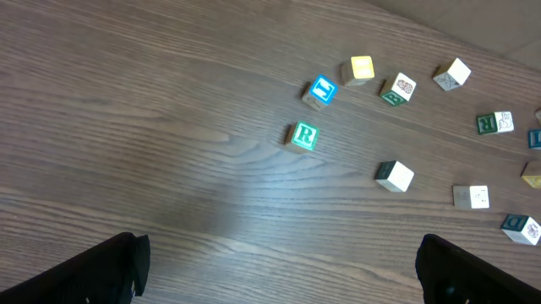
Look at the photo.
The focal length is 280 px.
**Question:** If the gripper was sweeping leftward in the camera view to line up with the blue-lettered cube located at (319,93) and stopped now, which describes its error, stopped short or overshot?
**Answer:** Overshot

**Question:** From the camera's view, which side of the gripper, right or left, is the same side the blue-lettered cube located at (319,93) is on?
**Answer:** Right

